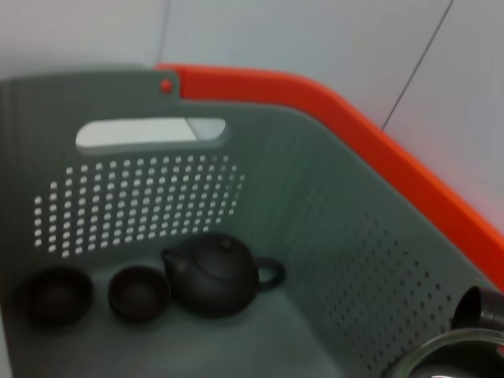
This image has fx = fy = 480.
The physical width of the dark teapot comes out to 6.8 centimetres.
